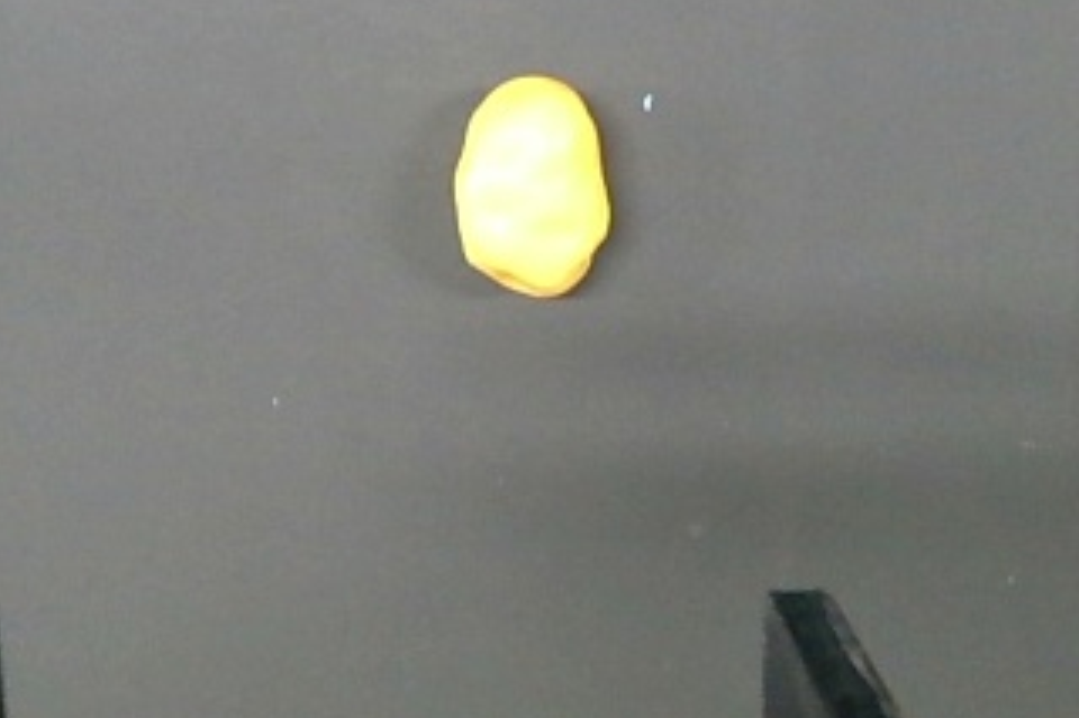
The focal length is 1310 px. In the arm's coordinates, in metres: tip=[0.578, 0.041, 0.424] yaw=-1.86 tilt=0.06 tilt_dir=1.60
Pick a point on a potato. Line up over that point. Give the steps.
Potato: at (531, 187)
Going straight down, the gripper lands at: (498, 237)
Gap right in the picture ≈ 0.014 m
Gap up in the picture ≈ 0.021 m
Picture right, in the arm's axes = (cos(yaw), sin(yaw)) = (cos(-1.86), sin(-1.86)) = (-0.285, -0.958)
Picture up, in the arm's axes = (-sin(yaw), cos(yaw)) = (0.958, -0.285)
Move = gap right × picture right + gap up × picture up = 0.014 × (-0.285, -0.958) + 0.021 × (0.958, -0.285) = (0.016, -0.019) m
Target = tip + move = (0.578, 0.041) + (0.016, -0.019) = (0.594, 0.022) m
Distance to move = √(0.016² + (-0.019)²) = 0.025 m
Already lined up (within 0.02 m)? 0.025 ≥ 0.02, so no
